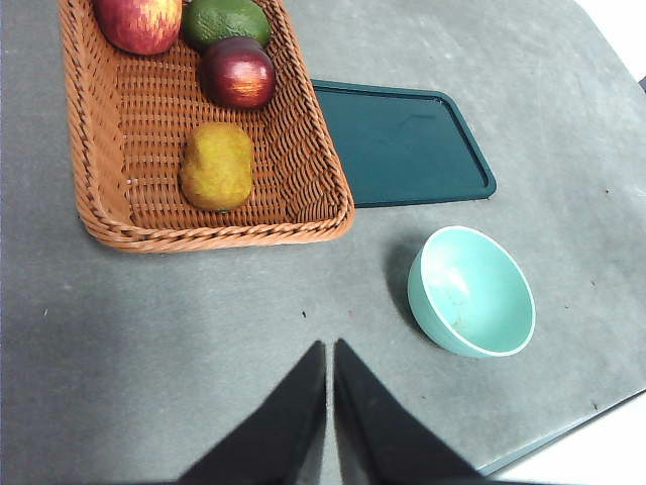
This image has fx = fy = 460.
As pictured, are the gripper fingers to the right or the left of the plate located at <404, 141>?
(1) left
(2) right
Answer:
1
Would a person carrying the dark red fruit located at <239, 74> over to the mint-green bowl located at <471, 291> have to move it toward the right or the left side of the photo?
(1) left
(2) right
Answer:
2
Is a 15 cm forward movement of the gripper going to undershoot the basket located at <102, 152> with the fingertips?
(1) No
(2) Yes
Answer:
2
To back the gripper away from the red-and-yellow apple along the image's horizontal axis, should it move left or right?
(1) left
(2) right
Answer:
2
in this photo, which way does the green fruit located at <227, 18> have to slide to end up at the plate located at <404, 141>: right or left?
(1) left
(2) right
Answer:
2
